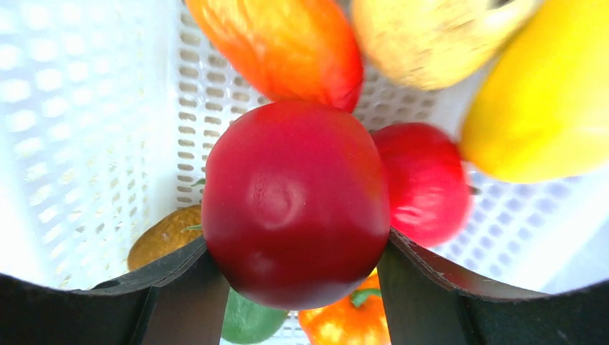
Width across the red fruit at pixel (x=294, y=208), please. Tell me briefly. 62 millimeters, roughly.
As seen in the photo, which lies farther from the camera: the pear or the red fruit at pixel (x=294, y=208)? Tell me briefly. The pear, I'd say.
